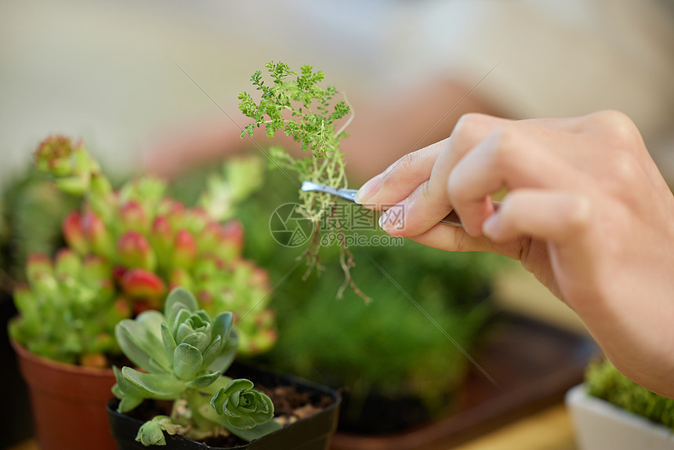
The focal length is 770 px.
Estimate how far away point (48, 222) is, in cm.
41.6
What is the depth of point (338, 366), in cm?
41.8
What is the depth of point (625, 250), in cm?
24.2
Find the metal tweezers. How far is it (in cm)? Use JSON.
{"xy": [352, 197], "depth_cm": 29.2}
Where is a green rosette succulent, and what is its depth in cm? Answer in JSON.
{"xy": [187, 372], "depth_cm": 26.5}
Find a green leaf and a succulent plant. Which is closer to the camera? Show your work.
Green leaf: at (154, 383), depth ≈ 26.5 cm
Succulent plant: at (164, 239), depth ≈ 33.6 cm
Comparison: 26.5 < 33.6
Closer: green leaf
